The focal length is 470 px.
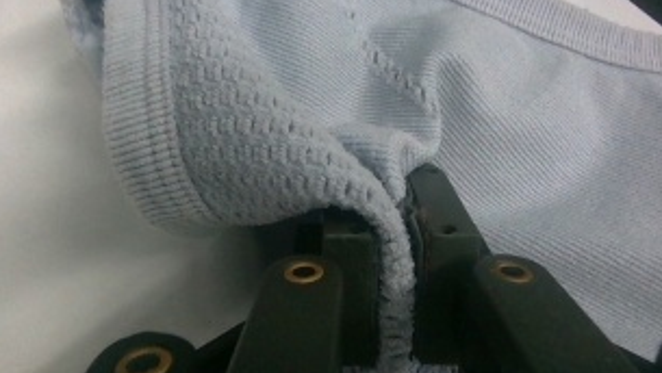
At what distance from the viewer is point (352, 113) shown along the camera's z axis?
139 millimetres

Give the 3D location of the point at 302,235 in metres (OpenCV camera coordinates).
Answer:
(-0.006, 0.010, 0.094)

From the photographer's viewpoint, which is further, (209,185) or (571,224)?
(571,224)

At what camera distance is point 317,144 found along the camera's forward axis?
84 millimetres

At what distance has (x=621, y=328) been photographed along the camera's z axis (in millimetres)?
132

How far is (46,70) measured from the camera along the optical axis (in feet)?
0.445

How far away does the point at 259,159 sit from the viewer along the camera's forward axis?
8.4 cm

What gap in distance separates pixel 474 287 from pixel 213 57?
0.061 meters

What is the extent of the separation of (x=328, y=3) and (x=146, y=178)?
0.089 meters

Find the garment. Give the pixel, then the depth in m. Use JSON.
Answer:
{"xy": [528, 107], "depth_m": 0.161}

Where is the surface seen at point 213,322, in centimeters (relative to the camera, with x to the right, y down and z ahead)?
(-2.9, 3.4, 11.7)

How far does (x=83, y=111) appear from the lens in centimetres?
13.3

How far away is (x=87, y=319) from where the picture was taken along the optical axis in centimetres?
10.7

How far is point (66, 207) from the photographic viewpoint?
0.118m

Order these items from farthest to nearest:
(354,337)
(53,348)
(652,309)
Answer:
(652,309) → (53,348) → (354,337)

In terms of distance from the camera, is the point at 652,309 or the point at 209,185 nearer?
the point at 209,185

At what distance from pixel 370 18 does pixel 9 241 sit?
0.411 feet

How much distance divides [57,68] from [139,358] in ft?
0.361
